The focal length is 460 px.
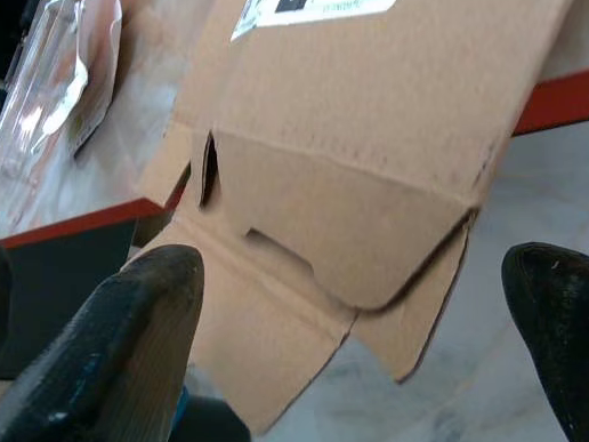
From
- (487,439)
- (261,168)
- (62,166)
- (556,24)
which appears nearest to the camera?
(556,24)

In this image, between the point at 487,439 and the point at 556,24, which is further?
the point at 487,439

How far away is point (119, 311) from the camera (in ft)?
0.214

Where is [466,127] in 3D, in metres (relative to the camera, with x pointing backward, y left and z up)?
(-0.095, -0.036, 0.019)

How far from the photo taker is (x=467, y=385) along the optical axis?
0.813 m

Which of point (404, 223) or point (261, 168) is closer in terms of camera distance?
point (404, 223)

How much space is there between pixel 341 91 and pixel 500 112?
0.052m

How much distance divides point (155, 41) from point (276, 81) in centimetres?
17.0

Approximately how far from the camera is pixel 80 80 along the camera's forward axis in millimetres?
280

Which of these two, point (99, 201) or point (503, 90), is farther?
point (99, 201)

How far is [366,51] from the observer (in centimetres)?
12.8

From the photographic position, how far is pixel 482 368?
803mm

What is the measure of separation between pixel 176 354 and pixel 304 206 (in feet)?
0.201

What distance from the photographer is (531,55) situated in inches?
3.53

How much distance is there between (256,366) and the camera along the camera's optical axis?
130 millimetres

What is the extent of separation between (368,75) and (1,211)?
504 mm

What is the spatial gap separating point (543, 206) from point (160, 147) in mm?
798

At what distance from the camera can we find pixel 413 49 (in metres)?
0.115

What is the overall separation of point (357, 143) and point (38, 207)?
368 mm

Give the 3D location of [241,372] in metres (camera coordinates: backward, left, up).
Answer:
(-0.134, 0.015, -0.044)

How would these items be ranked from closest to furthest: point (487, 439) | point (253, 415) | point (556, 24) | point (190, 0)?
1. point (556, 24)
2. point (253, 415)
3. point (190, 0)
4. point (487, 439)

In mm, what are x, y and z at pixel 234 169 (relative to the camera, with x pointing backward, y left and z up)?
(-165, 21, 18)

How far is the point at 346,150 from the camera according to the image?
0.123m
